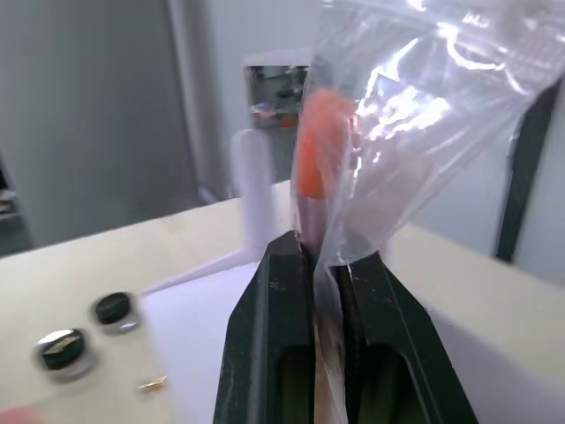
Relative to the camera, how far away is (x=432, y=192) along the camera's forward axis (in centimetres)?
7.1

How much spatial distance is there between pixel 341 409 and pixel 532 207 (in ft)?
2.187

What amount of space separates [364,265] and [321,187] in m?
0.018

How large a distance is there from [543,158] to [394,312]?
2.112 feet

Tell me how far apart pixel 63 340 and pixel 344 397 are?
0.399m

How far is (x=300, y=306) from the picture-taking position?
2.40 inches

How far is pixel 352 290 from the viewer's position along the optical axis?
64 millimetres

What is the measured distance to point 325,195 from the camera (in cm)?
7.4

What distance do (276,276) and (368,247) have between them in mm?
20

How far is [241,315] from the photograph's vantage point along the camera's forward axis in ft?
0.207

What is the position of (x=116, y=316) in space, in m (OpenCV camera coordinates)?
(-0.200, 0.129, 0.424)

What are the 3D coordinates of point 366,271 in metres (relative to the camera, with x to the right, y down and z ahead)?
(0.017, 0.012, 0.067)

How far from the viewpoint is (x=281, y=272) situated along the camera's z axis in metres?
0.067

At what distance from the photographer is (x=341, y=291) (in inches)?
2.60

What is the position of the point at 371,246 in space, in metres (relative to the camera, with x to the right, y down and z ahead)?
(0.018, 0.007, 0.070)

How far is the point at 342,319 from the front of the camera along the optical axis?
6.5 centimetres

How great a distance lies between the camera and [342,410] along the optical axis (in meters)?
0.070
